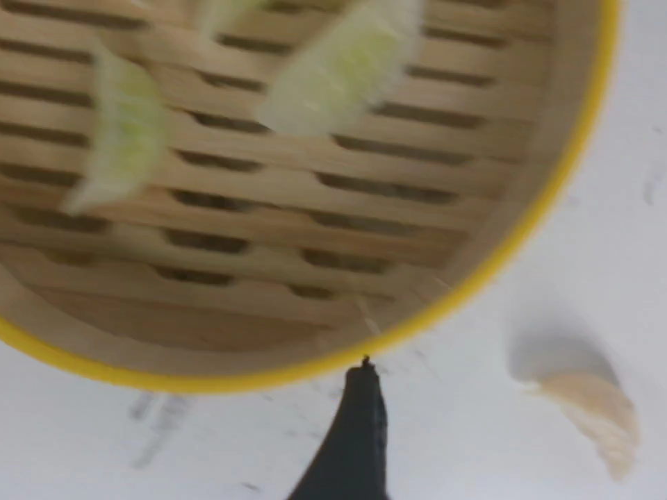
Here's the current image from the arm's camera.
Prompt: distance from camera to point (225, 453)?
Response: 25.7 cm

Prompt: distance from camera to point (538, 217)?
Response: 18.8 cm

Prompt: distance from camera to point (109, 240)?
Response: 21.4 cm

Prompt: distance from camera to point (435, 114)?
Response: 21.7 cm

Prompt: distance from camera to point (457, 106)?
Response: 21.7 cm

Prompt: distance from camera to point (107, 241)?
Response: 21.4 cm

